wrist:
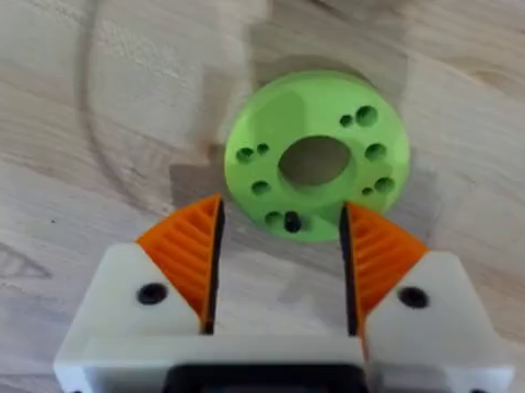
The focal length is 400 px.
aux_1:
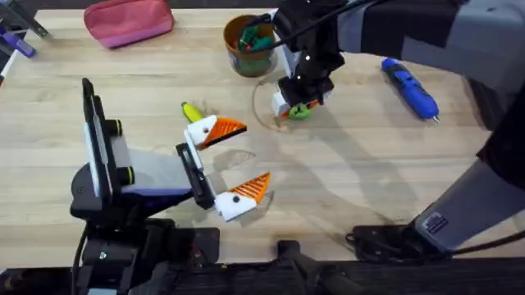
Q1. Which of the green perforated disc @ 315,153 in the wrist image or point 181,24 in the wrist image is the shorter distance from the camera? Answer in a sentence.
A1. Between point 181,24 in the wrist image and the green perforated disc @ 315,153 in the wrist image, the nearer to the camera turns out to be point 181,24 in the wrist image.

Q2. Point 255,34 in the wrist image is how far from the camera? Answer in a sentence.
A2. Point 255,34 in the wrist image sits 18.1 centimetres from the camera.

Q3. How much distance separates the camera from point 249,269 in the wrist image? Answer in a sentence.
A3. Point 249,269 in the wrist image sits 25.0 centimetres from the camera.

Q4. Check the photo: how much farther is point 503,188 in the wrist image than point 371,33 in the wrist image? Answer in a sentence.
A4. Along the optical axis, point 503,188 in the wrist image is offset behind point 371,33 in the wrist image by 3.8 centimetres.

